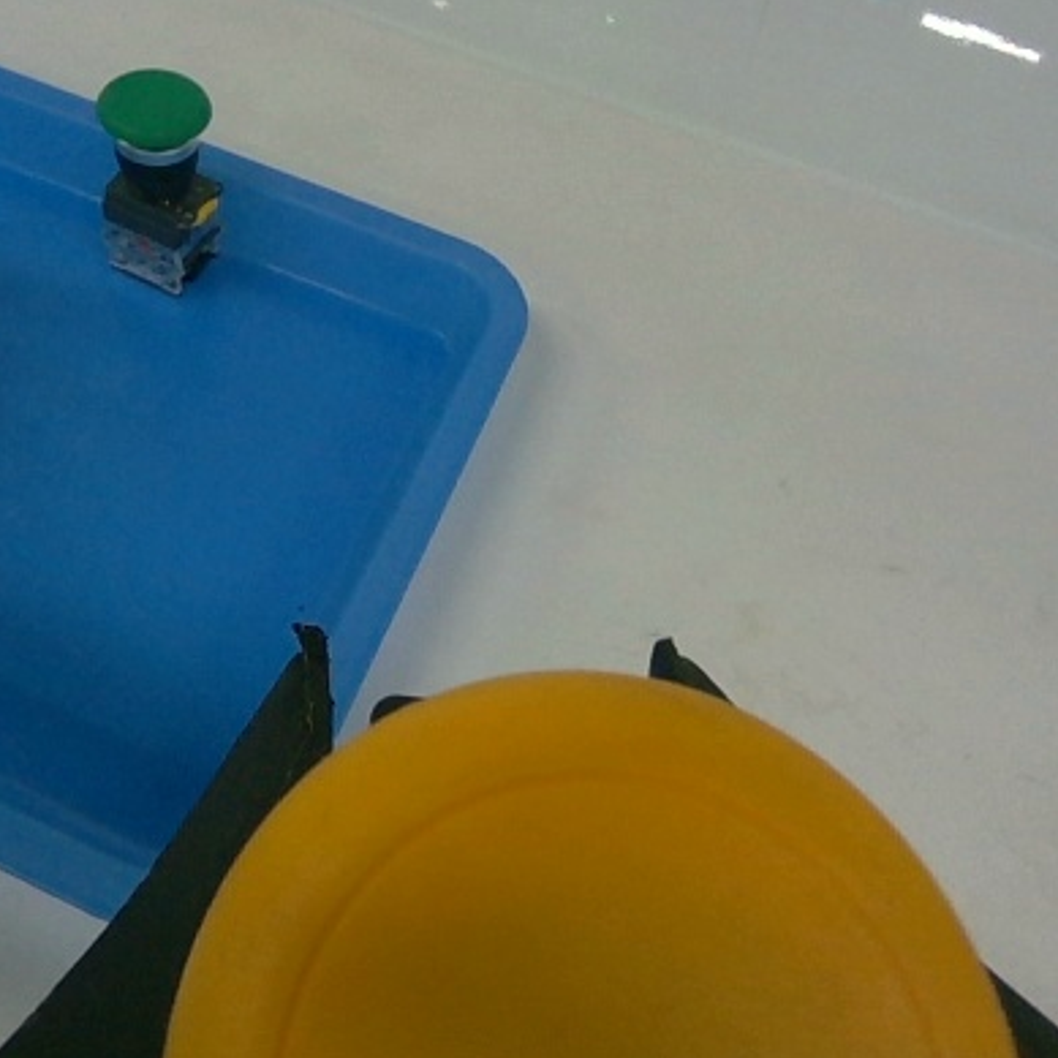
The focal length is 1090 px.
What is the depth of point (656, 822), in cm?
6.7
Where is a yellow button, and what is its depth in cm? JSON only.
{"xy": [586, 898], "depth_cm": 6.5}
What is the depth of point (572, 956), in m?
0.06
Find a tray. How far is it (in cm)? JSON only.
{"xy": [42, 504], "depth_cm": 35.3}
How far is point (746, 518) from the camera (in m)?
0.39
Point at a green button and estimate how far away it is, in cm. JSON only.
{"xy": [156, 145], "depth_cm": 35.9}
